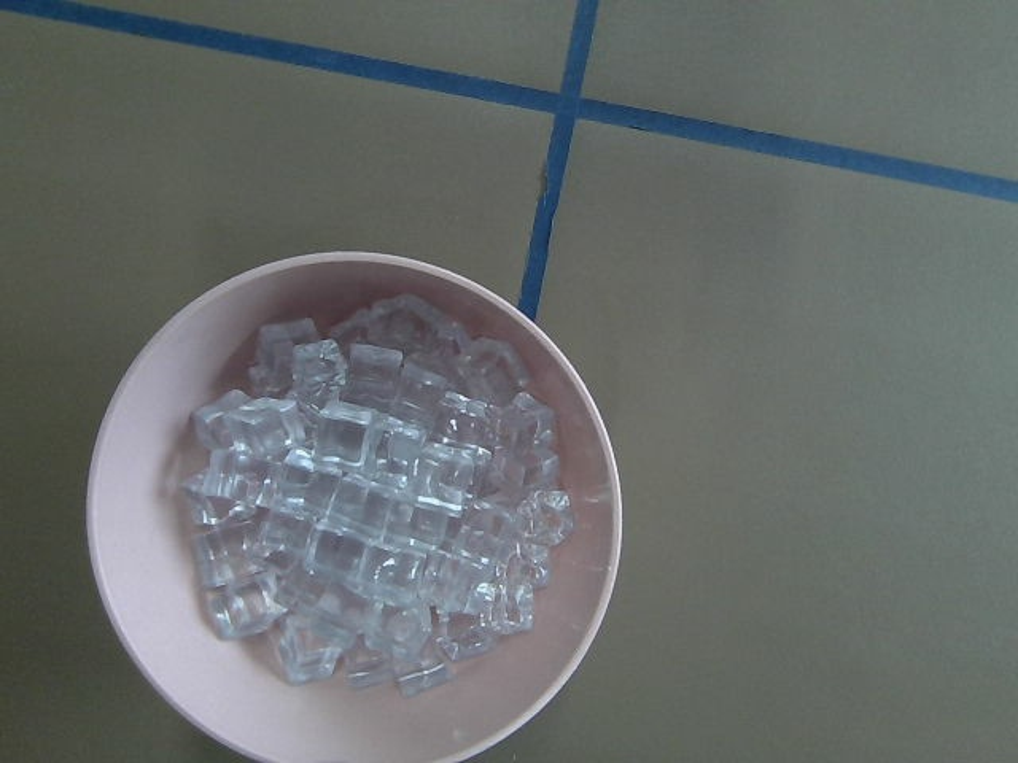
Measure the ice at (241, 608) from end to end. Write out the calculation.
True size ≈ 2.7 cm
Edge pixels: (212, 617), (273, 599)
Size in pixels = sqrt((273 - 212)^2 + (617 - 599)^2) = 64 px
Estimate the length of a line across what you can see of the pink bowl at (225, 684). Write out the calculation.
True size ≈ 20.2 cm
Edge pixels: (88, 507), (621, 507)
Size in pixels = 621 - 88 = 533 px
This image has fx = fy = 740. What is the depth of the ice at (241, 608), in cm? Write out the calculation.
Distance from the camera = focal length * true size / size in pixels = 740 * 2.7 / 64 = 31.2 cm
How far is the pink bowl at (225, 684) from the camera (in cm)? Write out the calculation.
Distance from the camera = focal length * true size / size in pixels = 740 * 20.2 / 533 = 28.0 cm
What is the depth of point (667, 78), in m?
0.360
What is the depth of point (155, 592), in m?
0.303
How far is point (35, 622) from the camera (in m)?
0.379
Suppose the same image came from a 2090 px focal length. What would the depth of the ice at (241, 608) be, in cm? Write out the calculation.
Distance from the camera = focal length * true size / size in pixels = 2090 * 2.7 / 64 = 88.2 cm
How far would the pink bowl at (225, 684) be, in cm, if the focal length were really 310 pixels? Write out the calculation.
Distance from the camera = focal length * true size / size in pixels = 310 * 20.2 / 533 = 11.7 cm
